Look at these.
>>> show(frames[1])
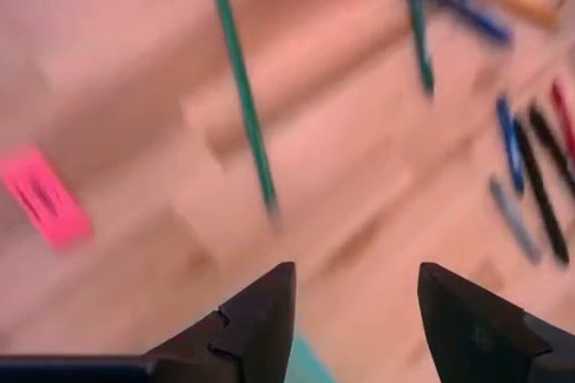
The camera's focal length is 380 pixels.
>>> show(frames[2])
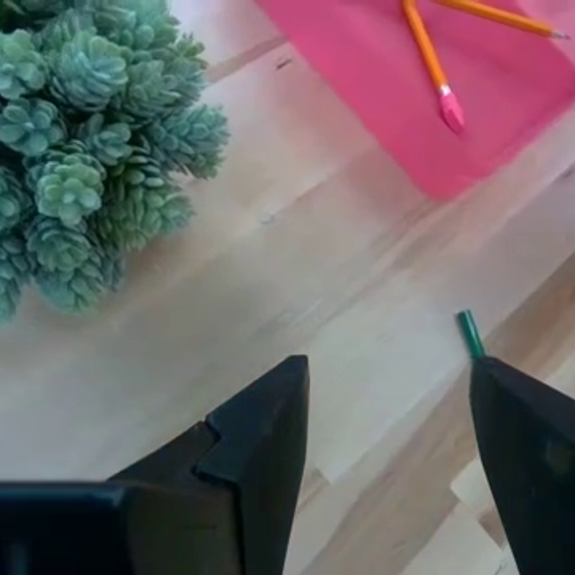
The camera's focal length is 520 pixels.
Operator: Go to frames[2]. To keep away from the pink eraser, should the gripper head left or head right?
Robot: left
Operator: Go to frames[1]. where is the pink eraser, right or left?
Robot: left
